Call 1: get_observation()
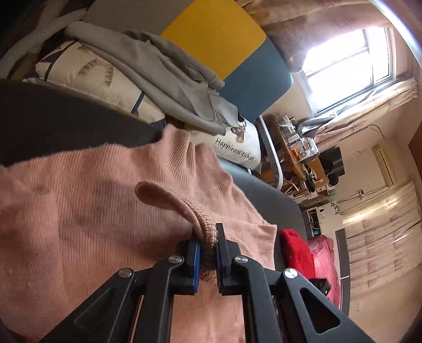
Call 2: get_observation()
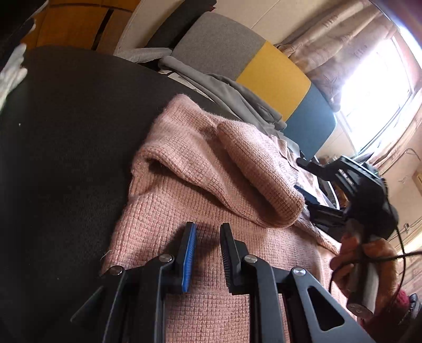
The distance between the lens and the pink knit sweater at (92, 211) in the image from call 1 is 148 mm.
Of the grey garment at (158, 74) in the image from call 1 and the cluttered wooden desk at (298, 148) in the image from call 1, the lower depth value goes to the grey garment.
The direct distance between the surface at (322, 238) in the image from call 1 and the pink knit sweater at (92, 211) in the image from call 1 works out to 2847 mm.
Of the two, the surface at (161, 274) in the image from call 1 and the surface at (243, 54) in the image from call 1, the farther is the surface at (243, 54) in the image from call 1.
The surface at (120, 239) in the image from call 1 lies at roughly 159 mm from the camera.
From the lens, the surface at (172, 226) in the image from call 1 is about 210 mm away.
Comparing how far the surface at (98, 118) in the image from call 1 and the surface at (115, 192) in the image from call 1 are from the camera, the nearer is the surface at (115, 192) in the image from call 1.
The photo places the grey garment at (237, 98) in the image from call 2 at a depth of 683 mm.
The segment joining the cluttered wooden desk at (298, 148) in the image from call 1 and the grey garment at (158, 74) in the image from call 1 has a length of 1313 mm.
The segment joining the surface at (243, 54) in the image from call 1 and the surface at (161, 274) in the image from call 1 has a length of 848 mm.
